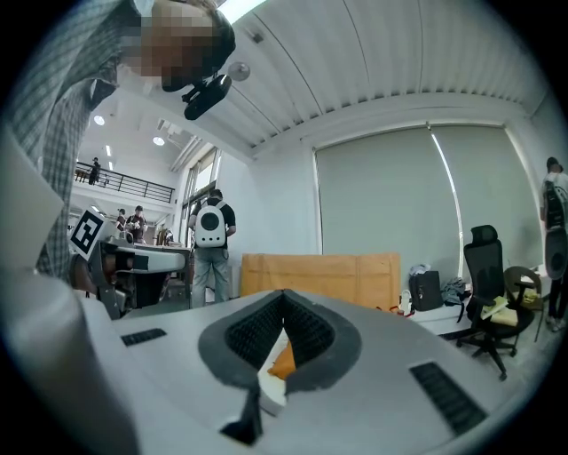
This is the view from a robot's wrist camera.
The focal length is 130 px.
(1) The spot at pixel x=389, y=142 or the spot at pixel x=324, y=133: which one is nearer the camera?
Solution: spot at pixel x=389, y=142
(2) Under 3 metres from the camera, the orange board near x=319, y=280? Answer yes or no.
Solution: Yes
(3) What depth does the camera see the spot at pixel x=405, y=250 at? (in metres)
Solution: 1.13
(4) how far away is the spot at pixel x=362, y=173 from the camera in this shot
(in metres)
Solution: 1.47
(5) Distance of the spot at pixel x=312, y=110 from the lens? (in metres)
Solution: 1.51
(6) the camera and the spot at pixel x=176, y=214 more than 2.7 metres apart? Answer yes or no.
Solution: Yes
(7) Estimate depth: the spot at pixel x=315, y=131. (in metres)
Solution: 1.66
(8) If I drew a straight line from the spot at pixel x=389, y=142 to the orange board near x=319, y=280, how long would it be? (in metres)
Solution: 1.92
